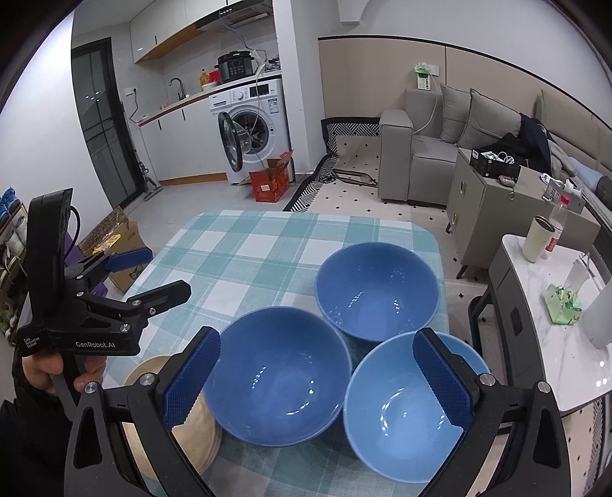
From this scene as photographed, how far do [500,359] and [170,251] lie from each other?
116.6 centimetres

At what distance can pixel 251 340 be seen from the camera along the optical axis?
0.936ft

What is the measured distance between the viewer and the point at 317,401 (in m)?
0.247

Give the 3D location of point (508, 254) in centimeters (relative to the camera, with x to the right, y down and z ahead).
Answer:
(58.7, -3.1, 54.1)

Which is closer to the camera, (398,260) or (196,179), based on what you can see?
(398,260)

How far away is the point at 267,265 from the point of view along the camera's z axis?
469 millimetres

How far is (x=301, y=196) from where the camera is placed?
1.587 m

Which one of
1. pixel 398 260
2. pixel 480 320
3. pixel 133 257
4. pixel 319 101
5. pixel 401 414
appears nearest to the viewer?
pixel 133 257

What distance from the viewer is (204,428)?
23.6cm

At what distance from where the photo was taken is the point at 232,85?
128.8 cm

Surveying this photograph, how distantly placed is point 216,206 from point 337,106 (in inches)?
52.66

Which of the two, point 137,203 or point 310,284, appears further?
point 137,203

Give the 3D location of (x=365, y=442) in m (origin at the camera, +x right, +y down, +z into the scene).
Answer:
(0.050, 0.185, 0.188)

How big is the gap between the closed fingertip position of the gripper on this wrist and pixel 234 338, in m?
0.188

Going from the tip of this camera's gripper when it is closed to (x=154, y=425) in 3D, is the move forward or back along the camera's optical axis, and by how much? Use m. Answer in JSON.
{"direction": "back", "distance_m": 0.086}

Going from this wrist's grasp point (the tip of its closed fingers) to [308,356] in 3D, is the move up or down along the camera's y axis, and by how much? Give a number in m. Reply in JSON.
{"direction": "down", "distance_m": 0.077}

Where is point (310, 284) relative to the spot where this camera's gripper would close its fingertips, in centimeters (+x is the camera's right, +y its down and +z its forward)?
(-1.3, -0.1, 29.5)

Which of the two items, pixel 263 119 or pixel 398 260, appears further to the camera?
pixel 263 119

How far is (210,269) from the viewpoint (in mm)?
477

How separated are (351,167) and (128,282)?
190.8cm

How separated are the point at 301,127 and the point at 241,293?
4.752 feet

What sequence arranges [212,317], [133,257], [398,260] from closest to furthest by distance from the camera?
[133,257] < [398,260] < [212,317]

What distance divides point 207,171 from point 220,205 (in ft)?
2.101

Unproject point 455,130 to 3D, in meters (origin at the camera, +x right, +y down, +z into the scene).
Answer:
(0.995, -0.961, 1.262)

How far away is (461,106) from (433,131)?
35.3cm

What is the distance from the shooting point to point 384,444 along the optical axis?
20.0 centimetres

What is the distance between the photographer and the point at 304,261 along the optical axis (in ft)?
1.538
